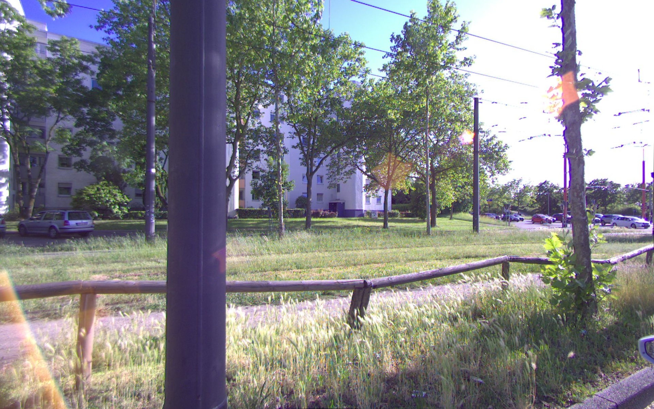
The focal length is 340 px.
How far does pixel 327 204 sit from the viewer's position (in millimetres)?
53896

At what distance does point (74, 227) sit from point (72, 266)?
40.0 ft

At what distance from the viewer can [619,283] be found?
5.00 metres

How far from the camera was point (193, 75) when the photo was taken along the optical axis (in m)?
1.81

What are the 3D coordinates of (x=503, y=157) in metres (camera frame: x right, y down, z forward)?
(17.38, -4.76, 33.47)

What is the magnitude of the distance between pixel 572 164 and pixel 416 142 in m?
29.5

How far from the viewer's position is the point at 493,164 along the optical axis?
103 ft

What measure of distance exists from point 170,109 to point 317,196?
168 feet

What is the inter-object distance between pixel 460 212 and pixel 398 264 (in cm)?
5662

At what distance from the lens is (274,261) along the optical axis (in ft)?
27.5

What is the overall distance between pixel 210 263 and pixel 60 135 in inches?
1198

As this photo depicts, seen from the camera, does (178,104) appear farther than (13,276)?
No

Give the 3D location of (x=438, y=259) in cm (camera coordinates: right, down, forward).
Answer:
(297, 138, 913)

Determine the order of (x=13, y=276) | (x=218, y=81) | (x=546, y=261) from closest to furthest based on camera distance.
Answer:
(x=218, y=81)
(x=546, y=261)
(x=13, y=276)

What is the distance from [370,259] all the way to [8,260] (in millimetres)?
9055

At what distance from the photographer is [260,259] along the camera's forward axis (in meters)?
8.82

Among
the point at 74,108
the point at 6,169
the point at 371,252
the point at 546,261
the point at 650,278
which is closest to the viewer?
the point at 546,261

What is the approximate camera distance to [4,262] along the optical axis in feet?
26.6

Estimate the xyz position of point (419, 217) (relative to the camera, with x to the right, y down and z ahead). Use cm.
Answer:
(1311, 146, 4878)

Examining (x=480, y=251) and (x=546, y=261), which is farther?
(x=480, y=251)

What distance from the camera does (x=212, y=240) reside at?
437 inches

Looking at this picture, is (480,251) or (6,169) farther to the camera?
(6,169)

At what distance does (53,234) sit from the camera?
685 inches
